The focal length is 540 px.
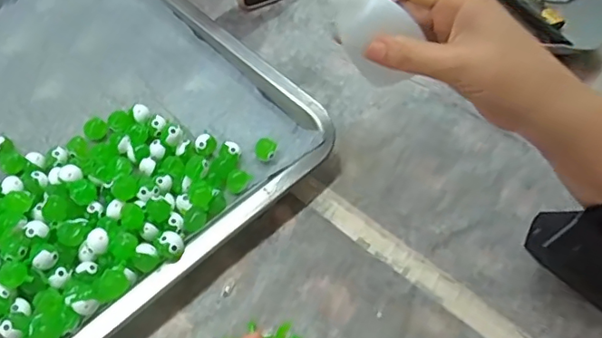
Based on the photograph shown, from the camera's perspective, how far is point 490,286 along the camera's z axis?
35.9 centimetres

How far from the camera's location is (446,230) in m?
0.378

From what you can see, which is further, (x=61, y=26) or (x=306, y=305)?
(x=61, y=26)

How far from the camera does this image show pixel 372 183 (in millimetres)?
390

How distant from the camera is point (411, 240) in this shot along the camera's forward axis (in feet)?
1.208

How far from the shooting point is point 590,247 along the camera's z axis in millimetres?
329

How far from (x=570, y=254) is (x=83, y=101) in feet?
1.074

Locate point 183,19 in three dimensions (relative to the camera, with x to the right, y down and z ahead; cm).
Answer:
(-9.7, -12.3, 42.4)

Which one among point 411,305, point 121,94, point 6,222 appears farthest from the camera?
point 121,94

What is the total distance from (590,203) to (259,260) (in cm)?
19.8

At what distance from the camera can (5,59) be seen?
0.389 m

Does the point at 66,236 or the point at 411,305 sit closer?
the point at 66,236

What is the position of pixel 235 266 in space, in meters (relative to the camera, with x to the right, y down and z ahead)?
(-0.042, 0.060, 0.335)

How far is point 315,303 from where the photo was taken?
33.3cm

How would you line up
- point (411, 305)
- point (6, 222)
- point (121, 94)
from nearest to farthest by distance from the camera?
1. point (6, 222)
2. point (411, 305)
3. point (121, 94)

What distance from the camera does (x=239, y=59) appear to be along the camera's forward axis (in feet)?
1.334

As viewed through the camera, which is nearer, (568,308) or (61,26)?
(568,308)

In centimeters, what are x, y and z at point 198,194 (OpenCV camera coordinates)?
(-6.5, 1.6, 32.8)

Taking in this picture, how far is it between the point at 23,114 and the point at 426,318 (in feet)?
1.003

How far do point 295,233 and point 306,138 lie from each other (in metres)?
0.071

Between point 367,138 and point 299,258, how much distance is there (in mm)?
114

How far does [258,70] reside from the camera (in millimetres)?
404

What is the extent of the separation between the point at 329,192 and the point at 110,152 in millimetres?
153
